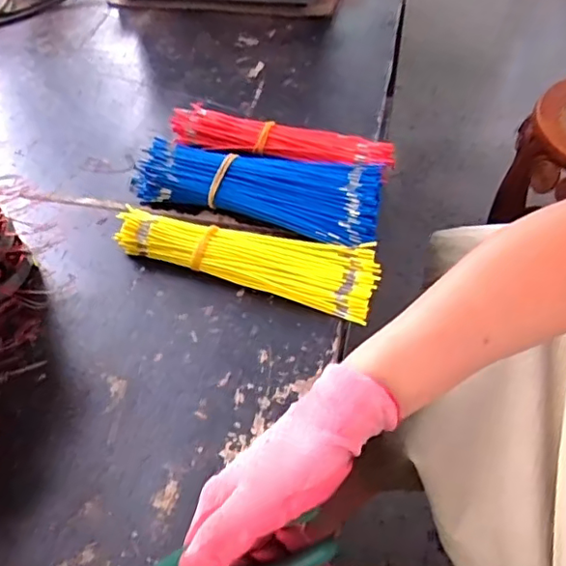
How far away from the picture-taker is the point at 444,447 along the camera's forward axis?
0.501 metres

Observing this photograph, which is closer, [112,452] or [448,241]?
[112,452]

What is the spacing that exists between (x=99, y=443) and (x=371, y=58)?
580 mm

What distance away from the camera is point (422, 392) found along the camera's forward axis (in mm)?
351

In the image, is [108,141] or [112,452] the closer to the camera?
[112,452]

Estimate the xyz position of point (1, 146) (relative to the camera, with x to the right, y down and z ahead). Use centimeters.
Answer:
(-32.2, -15.6, 66.1)

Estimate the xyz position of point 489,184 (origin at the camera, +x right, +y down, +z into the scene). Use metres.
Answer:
(0.498, -0.237, 1.452)

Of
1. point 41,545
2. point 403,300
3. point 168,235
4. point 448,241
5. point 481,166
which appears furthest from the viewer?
point 481,166

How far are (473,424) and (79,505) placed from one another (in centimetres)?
32.0

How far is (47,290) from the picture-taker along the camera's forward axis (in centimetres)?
52.9

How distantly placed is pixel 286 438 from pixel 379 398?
5.6 cm

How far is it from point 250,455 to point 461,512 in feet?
0.833

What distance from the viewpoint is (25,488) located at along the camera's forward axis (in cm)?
40.7

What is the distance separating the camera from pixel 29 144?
0.666 meters

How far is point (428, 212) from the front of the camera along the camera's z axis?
4.509 feet

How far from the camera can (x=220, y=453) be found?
0.419m

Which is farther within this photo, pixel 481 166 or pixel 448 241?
pixel 481 166

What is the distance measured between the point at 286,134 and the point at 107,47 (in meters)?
0.357

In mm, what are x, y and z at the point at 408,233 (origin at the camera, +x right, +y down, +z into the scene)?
(265, -105, 1263)

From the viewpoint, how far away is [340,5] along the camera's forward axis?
849 mm

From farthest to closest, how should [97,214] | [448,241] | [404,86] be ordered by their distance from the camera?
[404,86] → [448,241] → [97,214]

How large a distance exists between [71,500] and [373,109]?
0.524 m

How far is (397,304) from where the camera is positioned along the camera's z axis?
1274mm
